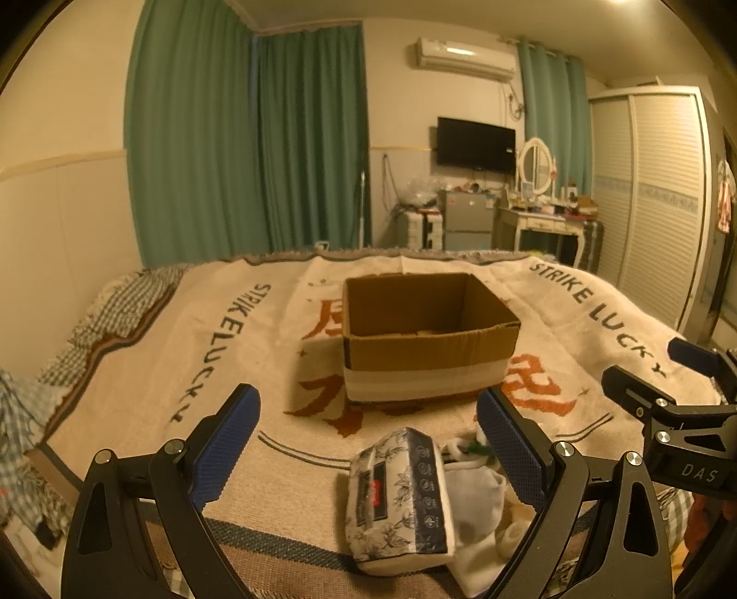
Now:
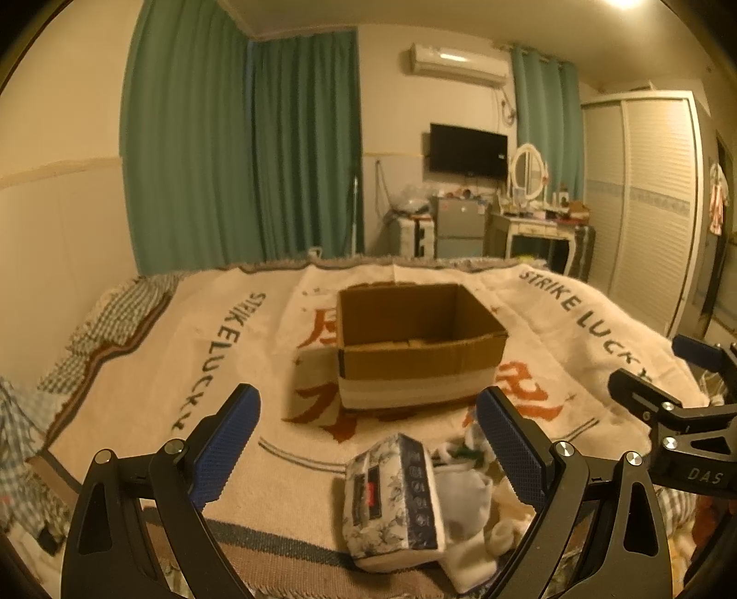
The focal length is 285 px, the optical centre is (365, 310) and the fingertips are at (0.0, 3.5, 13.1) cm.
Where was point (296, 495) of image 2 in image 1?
[296, 492]
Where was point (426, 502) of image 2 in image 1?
[436, 503]
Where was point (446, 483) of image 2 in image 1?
[456, 481]
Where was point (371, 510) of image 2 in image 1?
[376, 510]
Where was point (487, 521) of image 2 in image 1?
[499, 523]
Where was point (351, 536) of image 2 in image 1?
[354, 537]
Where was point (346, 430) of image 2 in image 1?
[351, 423]
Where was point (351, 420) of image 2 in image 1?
[357, 413]
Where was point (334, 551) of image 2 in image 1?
[335, 553]
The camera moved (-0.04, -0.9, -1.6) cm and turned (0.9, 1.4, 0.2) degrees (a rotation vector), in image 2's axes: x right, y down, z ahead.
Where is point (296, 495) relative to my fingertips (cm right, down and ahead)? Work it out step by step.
In image 1: (296, 492)
Lens distortion: too large to triangulate
Depth by eye ≈ 22.3 cm
Right of the camera ≈ -6.6 cm
Down from the camera ≈ 17.6 cm
From the fingertips = (right, down, depth) − fingertips = (-6.6, 17.6, 22.3) − (0.0, 3.5, 13.1) = (-6.6, 14.1, 9.2) cm
Between the fingers? no
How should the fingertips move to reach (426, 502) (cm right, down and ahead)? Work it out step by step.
In image 1: (436, 503)
Lens distortion: too large to triangulate
Depth by eye ≈ 18.0 cm
Right of the camera ≈ 4.7 cm
Down from the camera ≈ 14.9 cm
From the fingertips = (right, down, depth) − fingertips = (4.7, 14.9, 18.0) − (0.0, 3.5, 13.1) = (4.7, 11.4, 4.9) cm
Between the fingers? no
